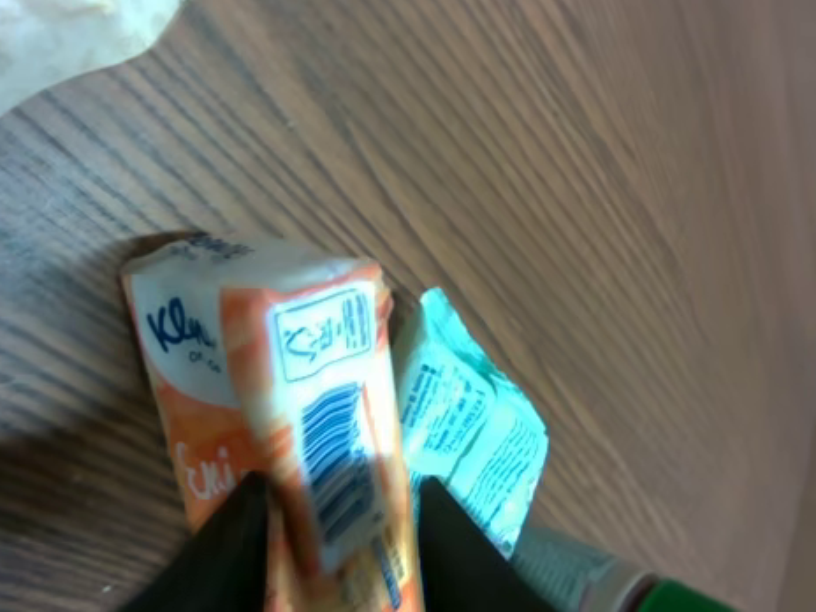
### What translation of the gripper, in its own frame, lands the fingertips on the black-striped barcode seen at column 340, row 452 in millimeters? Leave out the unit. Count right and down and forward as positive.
(-1, -13, -3)

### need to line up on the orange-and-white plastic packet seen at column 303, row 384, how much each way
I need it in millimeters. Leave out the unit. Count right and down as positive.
(-6, -25)

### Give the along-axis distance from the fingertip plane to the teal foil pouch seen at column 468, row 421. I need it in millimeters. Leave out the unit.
57

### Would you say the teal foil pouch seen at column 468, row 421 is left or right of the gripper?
right

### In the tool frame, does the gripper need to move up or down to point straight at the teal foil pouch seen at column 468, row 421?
down

